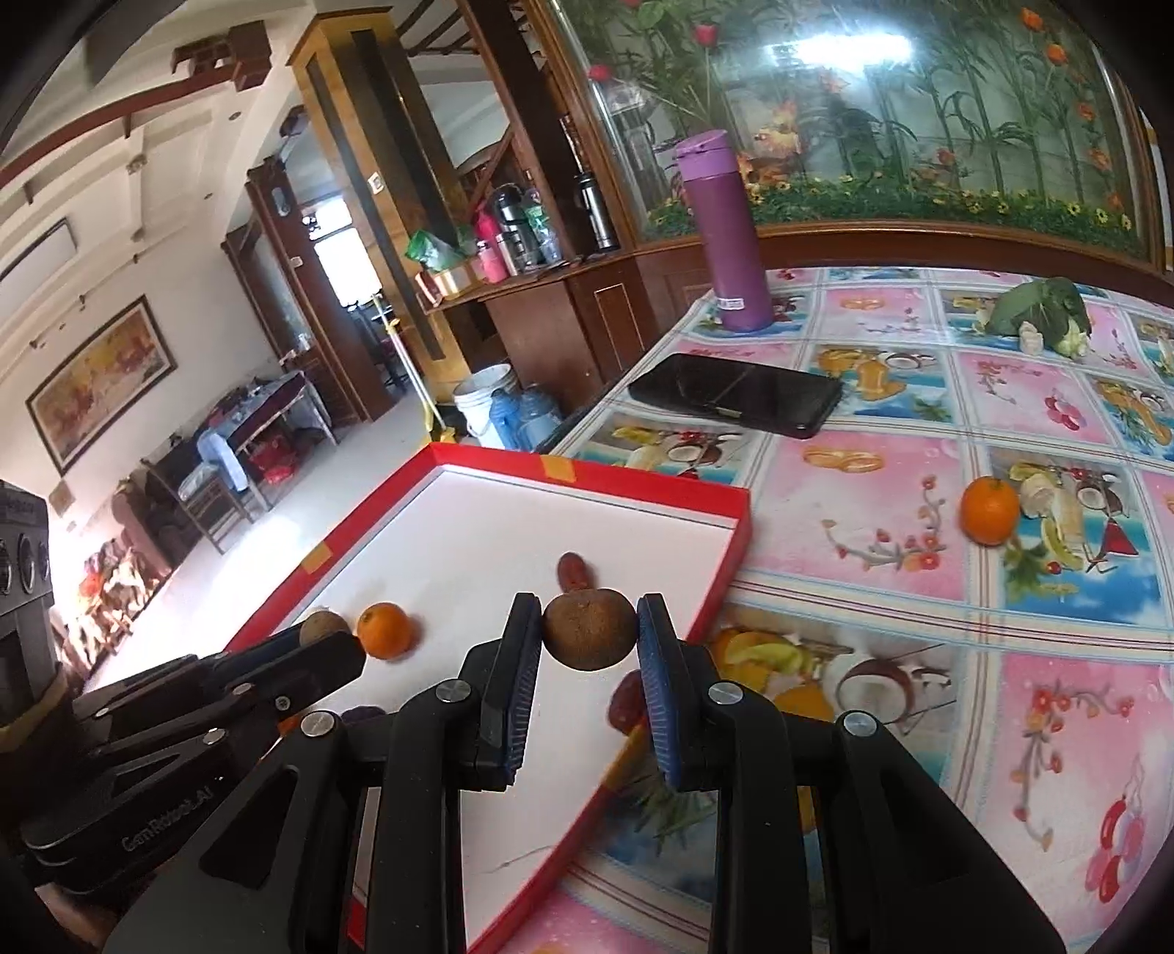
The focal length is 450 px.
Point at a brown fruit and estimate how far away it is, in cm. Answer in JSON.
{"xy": [588, 627], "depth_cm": 11.2}
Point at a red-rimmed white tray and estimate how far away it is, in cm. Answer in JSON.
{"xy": [467, 528], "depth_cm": 29.6}
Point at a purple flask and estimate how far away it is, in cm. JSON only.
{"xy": [706, 164], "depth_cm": 34.2}
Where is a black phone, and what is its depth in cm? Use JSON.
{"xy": [752, 395], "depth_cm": 31.5}
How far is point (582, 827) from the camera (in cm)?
12.2
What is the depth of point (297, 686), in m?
0.11
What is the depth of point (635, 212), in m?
1.28
